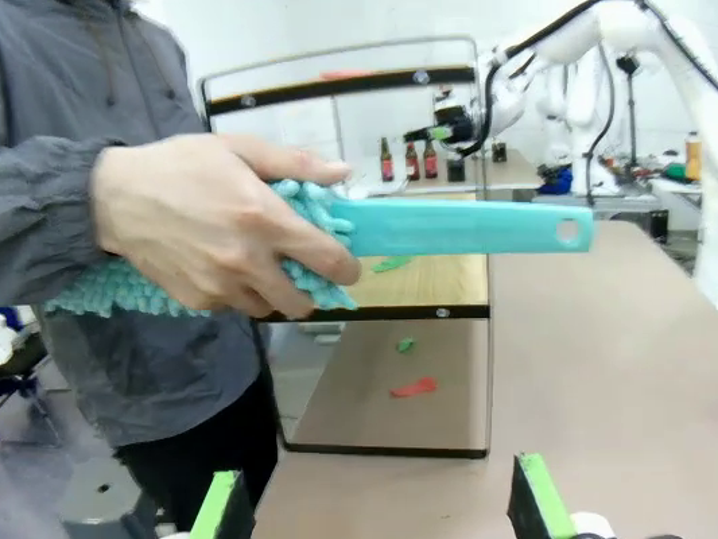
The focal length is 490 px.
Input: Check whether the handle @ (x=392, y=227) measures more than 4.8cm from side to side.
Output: no
